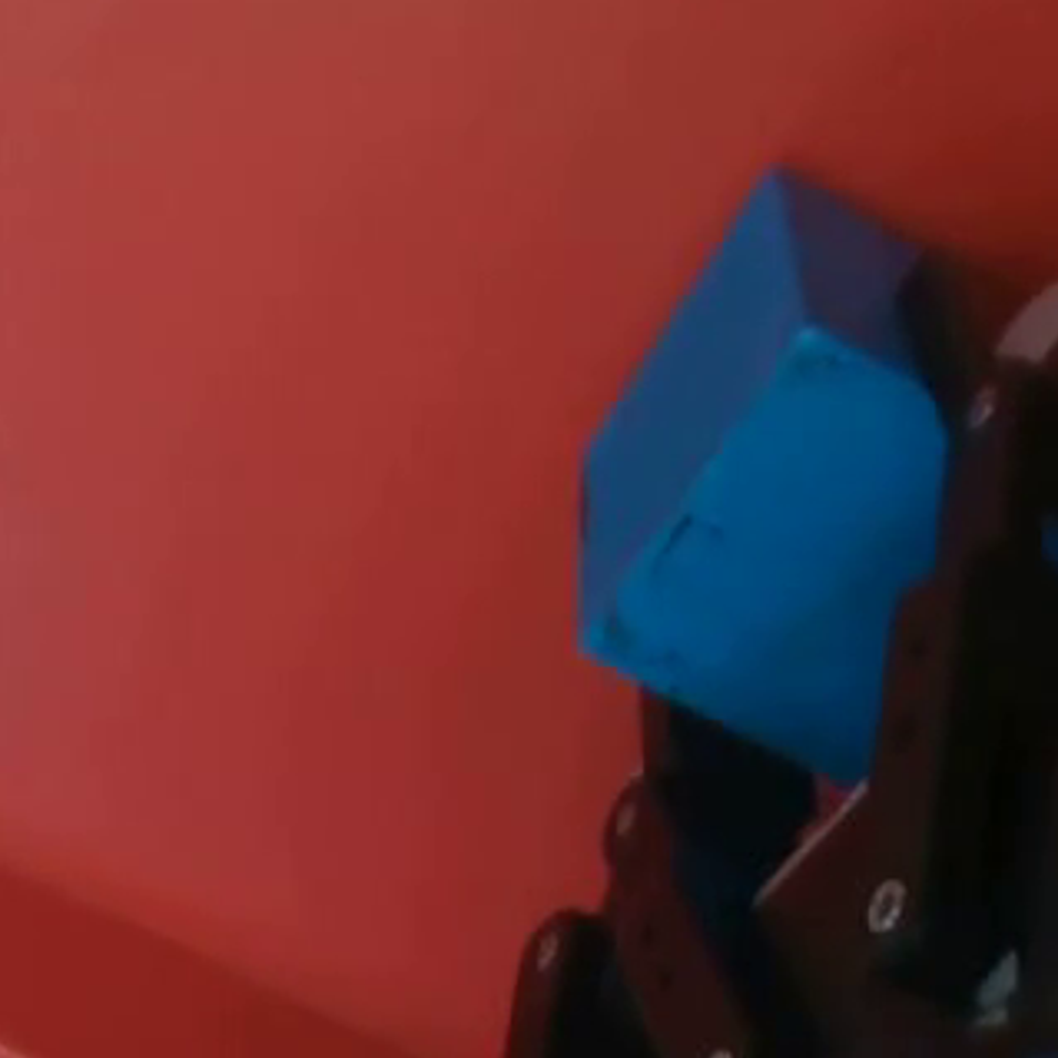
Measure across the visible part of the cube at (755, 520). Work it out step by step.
True size ~ 6.8 cm
Endpoints: (692, 711), (858, 211)
Size in the image = sqrt((858 - 692)**2 + (711 - 211)**2) = 527 px
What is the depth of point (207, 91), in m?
0.259
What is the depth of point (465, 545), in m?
0.298
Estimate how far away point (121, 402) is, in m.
0.287
